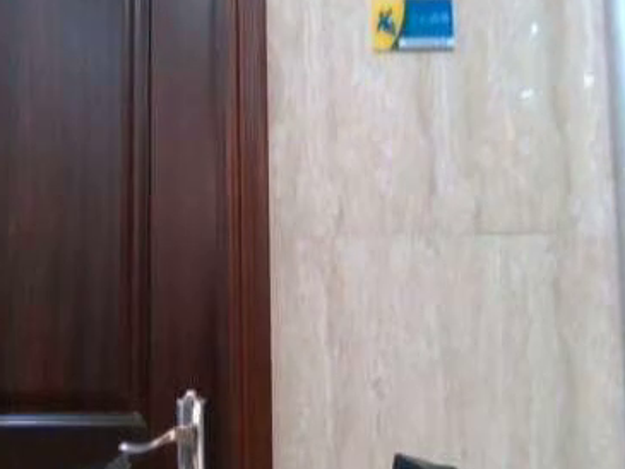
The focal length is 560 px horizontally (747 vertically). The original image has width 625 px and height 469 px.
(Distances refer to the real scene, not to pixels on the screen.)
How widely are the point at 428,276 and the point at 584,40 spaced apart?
349 mm

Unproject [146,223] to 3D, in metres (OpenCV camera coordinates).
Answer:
(-0.265, -0.014, 0.861)

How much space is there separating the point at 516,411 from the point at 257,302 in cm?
37.2

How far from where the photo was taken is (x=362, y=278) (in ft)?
2.608

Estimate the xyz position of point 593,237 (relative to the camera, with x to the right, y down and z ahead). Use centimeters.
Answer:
(38.8, 0.5, 84.3)

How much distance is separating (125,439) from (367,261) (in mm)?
416

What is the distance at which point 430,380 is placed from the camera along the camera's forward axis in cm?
78.8

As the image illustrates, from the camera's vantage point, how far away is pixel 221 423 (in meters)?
0.760

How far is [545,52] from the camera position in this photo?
87.1 cm

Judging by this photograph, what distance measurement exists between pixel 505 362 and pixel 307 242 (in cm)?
30.0

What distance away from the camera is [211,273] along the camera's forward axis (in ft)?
2.833

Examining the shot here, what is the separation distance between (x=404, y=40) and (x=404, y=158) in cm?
13.2

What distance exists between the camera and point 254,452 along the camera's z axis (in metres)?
0.726

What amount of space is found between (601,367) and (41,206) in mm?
844

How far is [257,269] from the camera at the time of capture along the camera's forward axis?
0.761 m

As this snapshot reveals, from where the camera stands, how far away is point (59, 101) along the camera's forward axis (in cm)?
86.6

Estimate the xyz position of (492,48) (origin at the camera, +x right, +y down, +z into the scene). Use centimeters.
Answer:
(25.4, -19.9, 86.2)

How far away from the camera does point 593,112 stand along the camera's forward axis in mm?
868
